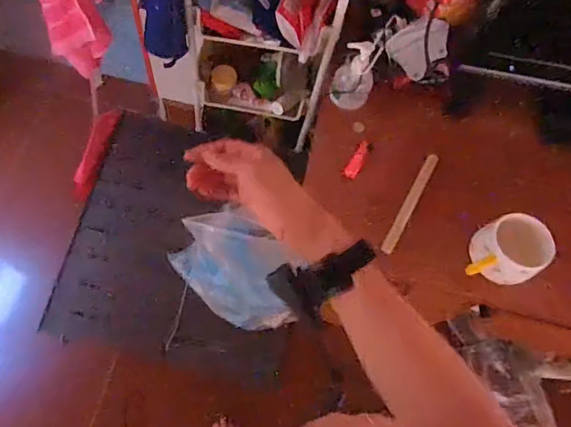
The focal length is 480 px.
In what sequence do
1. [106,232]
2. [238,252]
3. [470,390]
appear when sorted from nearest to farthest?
[470,390] → [238,252] → [106,232]

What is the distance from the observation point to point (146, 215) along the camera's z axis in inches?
43.00

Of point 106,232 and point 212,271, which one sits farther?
point 106,232

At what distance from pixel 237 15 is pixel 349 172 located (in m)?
0.360

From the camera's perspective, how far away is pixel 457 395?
1.468ft

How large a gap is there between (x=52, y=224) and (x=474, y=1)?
198.4 centimetres

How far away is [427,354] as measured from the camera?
1.502 ft

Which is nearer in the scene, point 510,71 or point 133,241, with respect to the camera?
point 510,71

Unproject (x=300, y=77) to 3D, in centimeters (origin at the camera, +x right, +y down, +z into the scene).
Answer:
(3.0, -31.9, 111.0)

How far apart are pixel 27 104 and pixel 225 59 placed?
1323 mm

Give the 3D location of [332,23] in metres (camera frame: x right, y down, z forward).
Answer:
(0.082, -0.341, 0.851)

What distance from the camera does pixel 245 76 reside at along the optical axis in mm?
1130

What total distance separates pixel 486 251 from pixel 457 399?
1.193 ft

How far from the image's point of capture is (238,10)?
0.869 m

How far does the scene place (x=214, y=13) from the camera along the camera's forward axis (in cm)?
86.2

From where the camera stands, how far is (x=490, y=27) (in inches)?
32.94

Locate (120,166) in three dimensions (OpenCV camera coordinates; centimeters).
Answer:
(-38.8, -11.2, 107.7)

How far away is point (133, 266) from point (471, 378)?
0.786m

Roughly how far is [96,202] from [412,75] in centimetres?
69.5

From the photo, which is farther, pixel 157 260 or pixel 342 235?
pixel 157 260

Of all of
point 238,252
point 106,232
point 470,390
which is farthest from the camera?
point 106,232

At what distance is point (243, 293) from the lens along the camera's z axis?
2.889ft

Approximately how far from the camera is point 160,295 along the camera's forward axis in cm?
108.3
